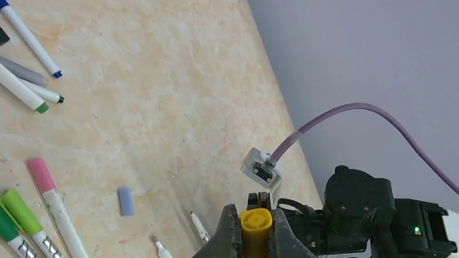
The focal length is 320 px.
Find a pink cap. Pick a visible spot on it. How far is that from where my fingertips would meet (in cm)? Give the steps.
Where the fingertips would meet: pixel (258, 215), depth ~ 14.9 cm
Pink cap: pixel (36, 165), depth ~ 28.6 cm
Ahead = object depth - fingertip depth = 28.6 - 14.9 = 13.7 cm
Right of the fingertips ~ -19.9 cm
Down from the fingertips ~ -2.7 cm
Straight-line distance = sqrt(ahead**2 + right**2 + down**2) = sqrt(13.7**2 + (-19.9)**2 + (-2.7)**2) = 24.3 cm
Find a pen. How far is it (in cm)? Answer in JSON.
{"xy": [11, 203], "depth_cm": 26.0}
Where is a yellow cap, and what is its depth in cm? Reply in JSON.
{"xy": [255, 221], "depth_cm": 12.3}
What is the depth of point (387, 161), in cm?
78.7
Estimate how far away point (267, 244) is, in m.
0.10
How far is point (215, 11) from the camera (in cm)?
63.2
